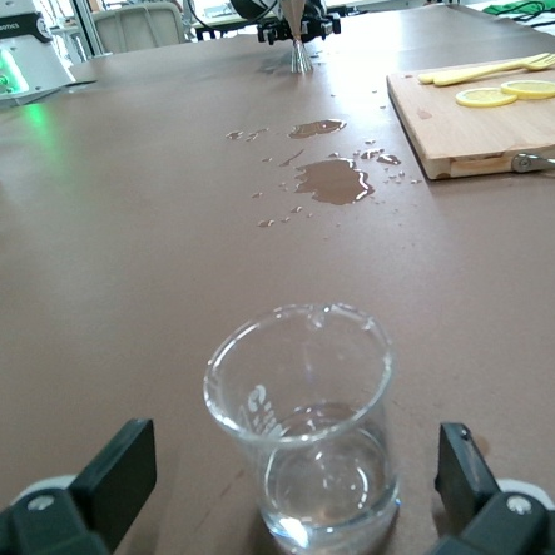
Question: Does the TCP fall short of the cup at pixel (296, 385) after 40mm along its heading?
Answer: Nope.

Question: which direction should the robot hand go, and how much, to face the cup at pixel (296, 385) straight on
Report lengths in millimetres. Use signs: + is right and down.
Answer: [-3, -10]

